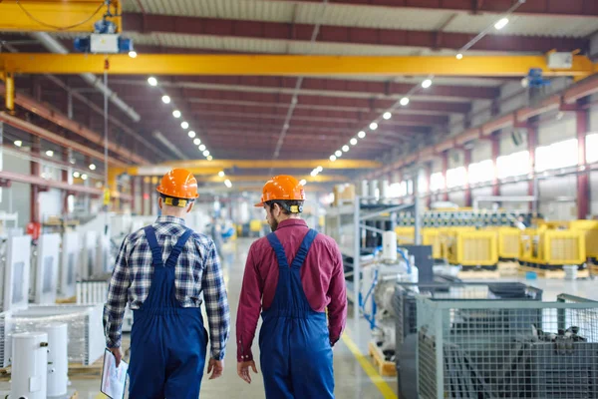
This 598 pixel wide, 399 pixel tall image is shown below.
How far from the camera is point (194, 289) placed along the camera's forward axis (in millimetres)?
2697

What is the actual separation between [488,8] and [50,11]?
28.6ft

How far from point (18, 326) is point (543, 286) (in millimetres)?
11156

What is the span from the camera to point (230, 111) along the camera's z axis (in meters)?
21.3

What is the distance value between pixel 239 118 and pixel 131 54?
37.9 feet

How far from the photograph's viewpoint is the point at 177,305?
2.67 m

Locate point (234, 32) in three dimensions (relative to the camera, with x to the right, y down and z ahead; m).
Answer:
(-1.60, -4.15, 12.72)

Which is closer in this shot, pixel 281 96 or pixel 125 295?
pixel 125 295

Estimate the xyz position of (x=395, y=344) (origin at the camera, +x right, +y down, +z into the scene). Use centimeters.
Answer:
(95, 144, 507)

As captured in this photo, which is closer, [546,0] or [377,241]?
[377,241]

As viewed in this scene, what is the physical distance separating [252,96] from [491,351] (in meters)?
17.3

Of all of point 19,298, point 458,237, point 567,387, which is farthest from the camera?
point 458,237

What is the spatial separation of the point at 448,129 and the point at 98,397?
71.9ft

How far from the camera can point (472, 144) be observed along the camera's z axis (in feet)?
73.7

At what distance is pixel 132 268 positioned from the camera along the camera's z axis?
2.70m

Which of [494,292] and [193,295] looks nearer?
[193,295]

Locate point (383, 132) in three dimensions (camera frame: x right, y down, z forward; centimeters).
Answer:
(435, -347, 2641)

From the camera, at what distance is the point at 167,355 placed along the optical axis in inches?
103

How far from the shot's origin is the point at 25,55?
40.6ft

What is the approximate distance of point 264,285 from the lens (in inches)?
108

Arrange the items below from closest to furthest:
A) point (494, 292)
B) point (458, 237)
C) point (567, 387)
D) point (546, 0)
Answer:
point (567, 387) < point (494, 292) < point (546, 0) < point (458, 237)

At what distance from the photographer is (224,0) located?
38.4ft

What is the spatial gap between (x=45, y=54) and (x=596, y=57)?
14.6 m
